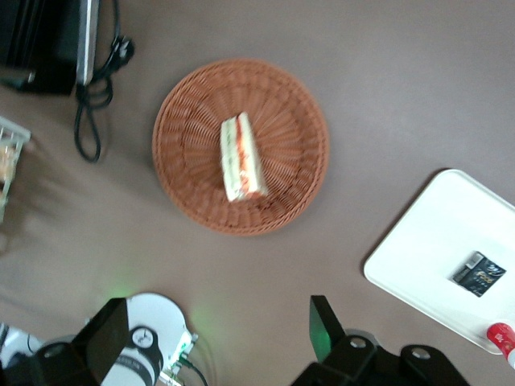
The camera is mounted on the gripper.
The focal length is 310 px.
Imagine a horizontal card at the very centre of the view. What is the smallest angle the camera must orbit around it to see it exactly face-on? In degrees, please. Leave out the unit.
16
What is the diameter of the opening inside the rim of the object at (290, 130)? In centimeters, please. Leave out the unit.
27.6
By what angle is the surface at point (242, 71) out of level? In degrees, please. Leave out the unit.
48
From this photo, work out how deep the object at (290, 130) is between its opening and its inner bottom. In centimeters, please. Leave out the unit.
4.4
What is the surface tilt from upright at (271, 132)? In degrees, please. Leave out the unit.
89
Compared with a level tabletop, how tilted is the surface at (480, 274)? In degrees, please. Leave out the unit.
9
